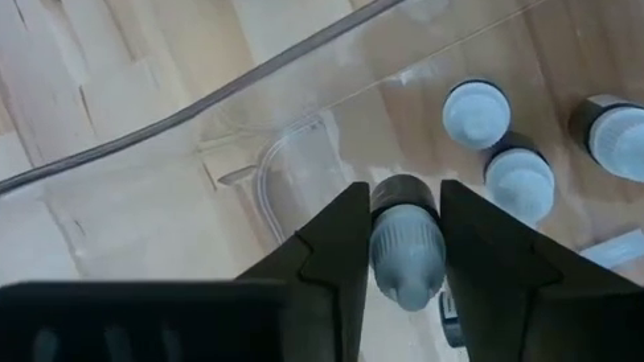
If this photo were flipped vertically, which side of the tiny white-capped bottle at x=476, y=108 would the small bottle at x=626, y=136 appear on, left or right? right
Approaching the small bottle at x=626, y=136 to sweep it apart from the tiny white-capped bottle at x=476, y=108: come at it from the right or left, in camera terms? left
